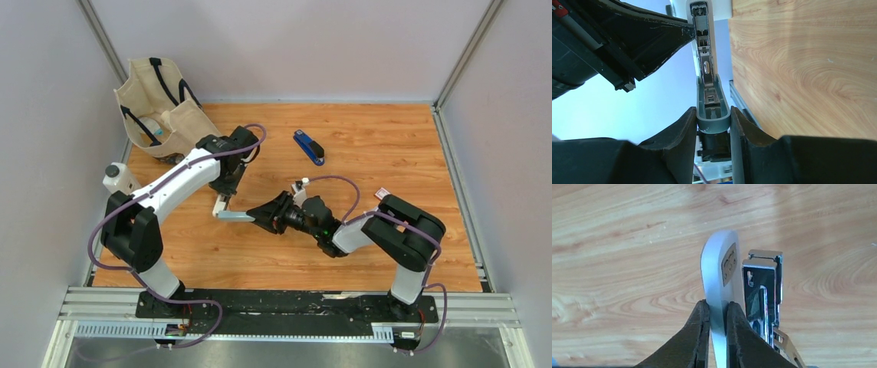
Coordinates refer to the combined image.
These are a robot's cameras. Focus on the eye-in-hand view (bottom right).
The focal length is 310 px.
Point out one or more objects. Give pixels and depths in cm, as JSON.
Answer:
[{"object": "silvery metal magazine", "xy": [763, 292], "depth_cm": 13.2}]

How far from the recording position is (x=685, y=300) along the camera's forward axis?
31.7 cm

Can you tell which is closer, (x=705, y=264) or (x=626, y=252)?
(x=705, y=264)

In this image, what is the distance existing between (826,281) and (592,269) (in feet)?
0.768

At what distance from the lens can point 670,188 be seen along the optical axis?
25.2 cm

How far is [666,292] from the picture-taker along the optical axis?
12.56 inches

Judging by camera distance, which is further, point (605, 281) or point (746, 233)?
point (605, 281)

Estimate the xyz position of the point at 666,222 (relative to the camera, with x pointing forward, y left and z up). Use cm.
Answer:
(27.1, 4.1, 4.6)

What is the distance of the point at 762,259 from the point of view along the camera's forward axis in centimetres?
13.2

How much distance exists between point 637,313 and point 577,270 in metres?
0.079

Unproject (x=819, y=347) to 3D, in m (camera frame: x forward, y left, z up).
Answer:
(0.297, -0.100, -0.068)

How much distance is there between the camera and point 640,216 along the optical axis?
0.905 feet

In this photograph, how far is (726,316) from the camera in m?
0.118

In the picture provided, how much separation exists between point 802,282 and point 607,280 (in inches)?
7.96

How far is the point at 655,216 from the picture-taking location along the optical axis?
0.889ft

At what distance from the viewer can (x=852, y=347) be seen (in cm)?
28.5

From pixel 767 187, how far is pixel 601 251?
0.591 ft

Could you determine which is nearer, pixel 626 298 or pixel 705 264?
pixel 705 264
